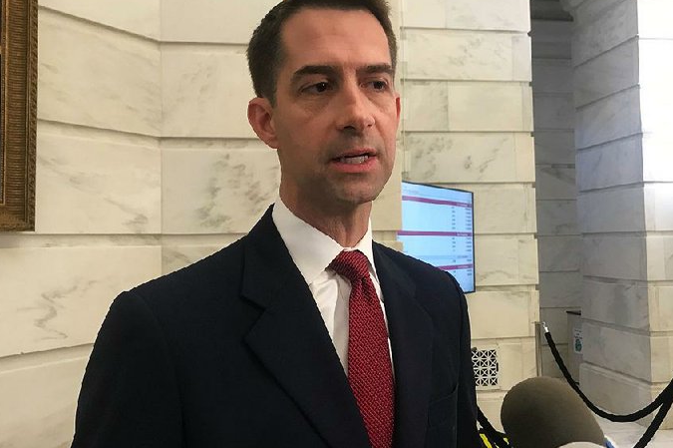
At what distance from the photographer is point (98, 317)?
7.68 ft

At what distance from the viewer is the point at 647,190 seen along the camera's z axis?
6073 mm

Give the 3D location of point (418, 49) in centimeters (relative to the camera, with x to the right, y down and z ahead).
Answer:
(78, -166, 578)

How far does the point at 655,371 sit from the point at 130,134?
5493 millimetres

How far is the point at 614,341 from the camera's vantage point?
6.51 meters

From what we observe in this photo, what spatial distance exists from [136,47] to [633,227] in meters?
5.43

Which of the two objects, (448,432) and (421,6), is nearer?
(448,432)

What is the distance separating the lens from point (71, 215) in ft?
7.45

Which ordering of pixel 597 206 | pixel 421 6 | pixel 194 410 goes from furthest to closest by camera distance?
pixel 597 206 → pixel 421 6 → pixel 194 410

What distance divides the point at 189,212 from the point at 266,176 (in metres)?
0.37

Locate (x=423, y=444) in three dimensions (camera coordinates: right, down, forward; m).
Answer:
(0.16, 0.41, 1.14)

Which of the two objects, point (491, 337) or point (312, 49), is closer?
point (312, 49)

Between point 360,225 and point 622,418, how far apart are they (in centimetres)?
345

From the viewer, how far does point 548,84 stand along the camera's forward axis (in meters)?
9.01

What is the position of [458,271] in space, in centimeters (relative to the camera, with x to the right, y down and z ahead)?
(109, 43, 546)

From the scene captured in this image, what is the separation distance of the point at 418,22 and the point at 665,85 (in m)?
2.60

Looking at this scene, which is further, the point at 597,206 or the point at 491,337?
the point at 597,206

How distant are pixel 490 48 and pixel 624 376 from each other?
11.9ft

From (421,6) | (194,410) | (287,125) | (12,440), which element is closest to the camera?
(194,410)

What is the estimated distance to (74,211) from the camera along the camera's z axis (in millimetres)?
2279

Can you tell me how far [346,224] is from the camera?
124cm

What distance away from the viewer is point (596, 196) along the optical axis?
6.90 meters

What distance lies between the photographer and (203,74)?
263 cm
